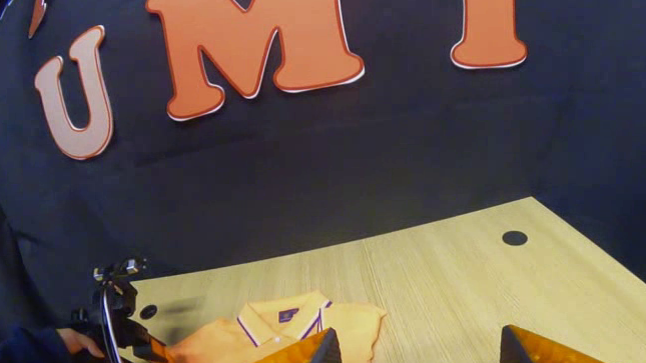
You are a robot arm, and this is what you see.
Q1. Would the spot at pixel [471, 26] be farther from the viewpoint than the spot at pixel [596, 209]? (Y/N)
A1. N

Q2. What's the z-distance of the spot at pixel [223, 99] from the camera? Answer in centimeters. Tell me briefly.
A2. Estimated at 53.7 cm.

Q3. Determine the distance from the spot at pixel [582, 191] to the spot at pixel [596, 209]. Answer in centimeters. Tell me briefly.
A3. My estimate is 7.0 cm.

